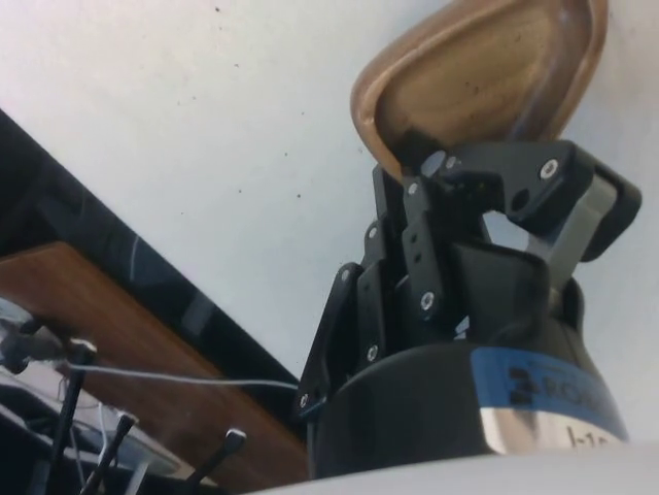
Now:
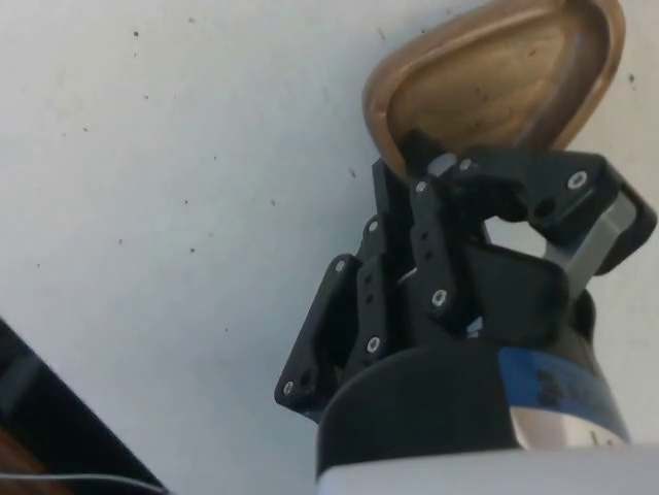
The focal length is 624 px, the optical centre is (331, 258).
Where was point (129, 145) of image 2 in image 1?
[221, 122]
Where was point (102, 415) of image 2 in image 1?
[249, 340]
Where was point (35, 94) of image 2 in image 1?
[142, 85]
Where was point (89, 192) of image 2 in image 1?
[199, 162]
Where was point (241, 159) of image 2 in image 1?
[314, 126]
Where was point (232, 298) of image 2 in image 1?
[331, 246]
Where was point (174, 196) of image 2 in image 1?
[266, 162]
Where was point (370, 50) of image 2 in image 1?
[409, 17]
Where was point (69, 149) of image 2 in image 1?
[177, 127]
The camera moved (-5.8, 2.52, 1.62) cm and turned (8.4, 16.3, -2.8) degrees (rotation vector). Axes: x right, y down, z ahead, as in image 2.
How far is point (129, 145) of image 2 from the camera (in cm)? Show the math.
Same point in image 1: (221, 122)
Lens distortion: small
With the camera's turn undone = (221, 122) rotated by (-8.4, -16.3, 2.8) degrees = (33, 198)
Shift in x = 33 - 129 = -96 px
Pixels from centre = 33 - 331 = -298 px
Depth = (focal length × move right - pixels from centre × move ahead) / shift = (624 × (-5.8) - (-298) × 1.62) / (-96) = (-3619.2 - (-482.76)) / (-96) = -3136.44 / (-96) = 32.7 cm
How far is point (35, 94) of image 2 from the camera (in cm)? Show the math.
Same point in image 1: (142, 85)
Lens distortion: small
With the camera's turn undone = (142, 85) rotated by (-8.4, -16.3, 2.8) degrees = (-58, 150)
Shift in x = -58 - 35 = -93 px
Pixels from centre = -58 - 331 = -389 px
Depth = (focal length × move right - pixels from centre × move ahead) / shift = (624 × (-5.8) - (-389) × 1.62) / (-93) = (-3619.2 - (-630.18)) / (-93) = -2989.02 / (-93) = 32.1 cm
